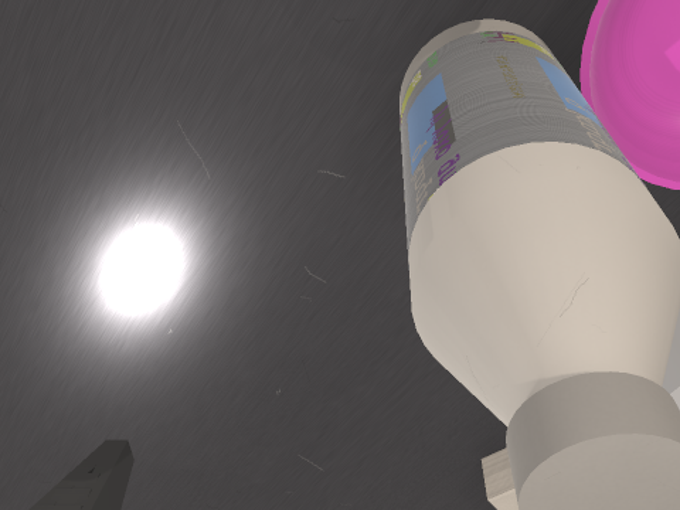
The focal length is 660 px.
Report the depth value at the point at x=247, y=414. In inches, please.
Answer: roughly 13.6 in
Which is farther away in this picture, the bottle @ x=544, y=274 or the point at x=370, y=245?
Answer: the point at x=370, y=245
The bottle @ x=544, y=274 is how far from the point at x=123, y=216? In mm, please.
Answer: roughly 207 mm
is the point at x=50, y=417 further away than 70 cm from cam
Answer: nope
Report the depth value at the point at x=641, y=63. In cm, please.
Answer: roughly 23.0 cm
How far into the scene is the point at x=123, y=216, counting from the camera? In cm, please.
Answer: roughly 28.2 cm
